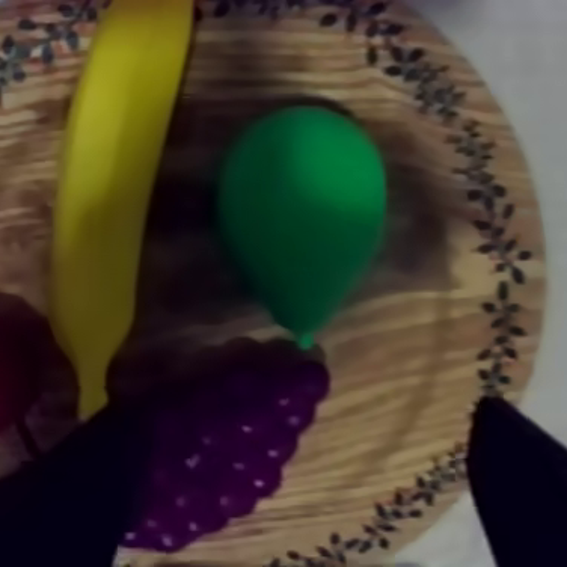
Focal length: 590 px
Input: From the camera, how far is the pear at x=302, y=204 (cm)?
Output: 19.1 cm, roughly.
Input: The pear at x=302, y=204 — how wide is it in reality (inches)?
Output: I'd say 2.5 in.
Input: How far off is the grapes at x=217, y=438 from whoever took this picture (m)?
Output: Close to 0.214 m.
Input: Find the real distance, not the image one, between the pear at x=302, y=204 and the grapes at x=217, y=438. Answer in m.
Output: Straight line: 0.094 m.
